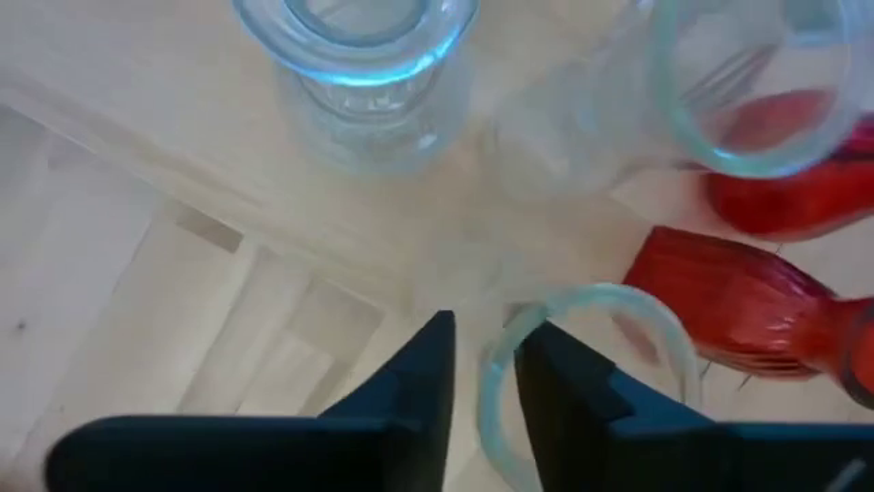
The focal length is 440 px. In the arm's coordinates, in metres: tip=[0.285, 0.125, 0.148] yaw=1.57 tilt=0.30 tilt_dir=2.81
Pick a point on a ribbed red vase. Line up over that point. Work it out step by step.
Ribbed red vase: pixel (769, 321)
Going straight down, the gripper lands at: (438, 274)
Offset right in the picture ≈ 0.111 m
Offset up in the picture ≈ -0.010 m
Picture right, in the arm's axes = (cos(yaw), sin(yaw)) = (cos(1.57), sin(1.57)) = (0.001, 1.000)
Picture up, in the arm's axes = (-sin(yaw), cos(yaw)) = (-1.000, 0.001)
Move = offset right × picture right + offset up × picture up = 0.111 × (0.001, 1.000) + (-0.010) × (-1.000, 0.001) = (0.010, 0.111) m
Goal = tip + move = (0.285, 0.125) + (0.010, 0.111) = (0.295, 0.236) m
Distance to move = √(0.010² + 0.111²) = 0.111 m
Lined up before moving (within 0.02 m)? 0.111 ≥ 0.02, so no
